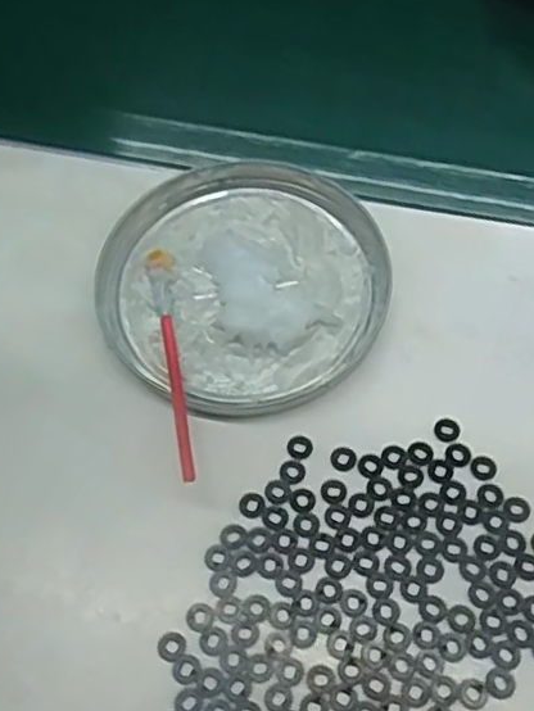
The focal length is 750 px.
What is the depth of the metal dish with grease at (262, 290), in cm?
34.5
